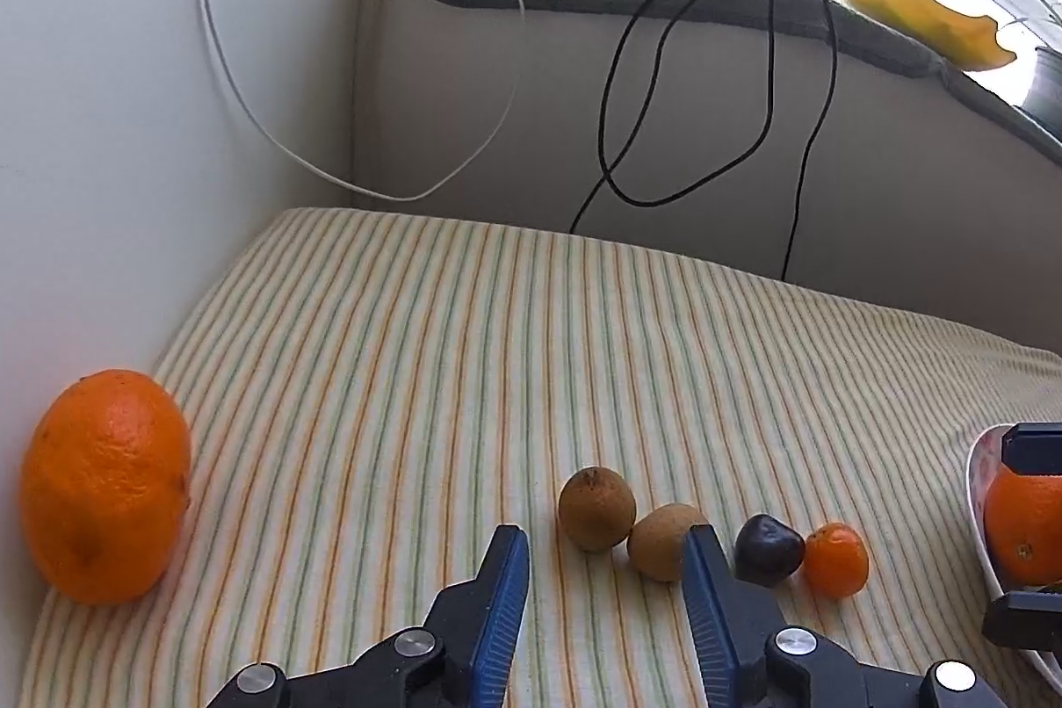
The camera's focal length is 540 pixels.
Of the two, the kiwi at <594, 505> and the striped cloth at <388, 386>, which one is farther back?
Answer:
The striped cloth
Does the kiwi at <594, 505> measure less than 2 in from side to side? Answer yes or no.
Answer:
Yes
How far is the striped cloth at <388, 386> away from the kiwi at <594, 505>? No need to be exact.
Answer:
~0.10 m
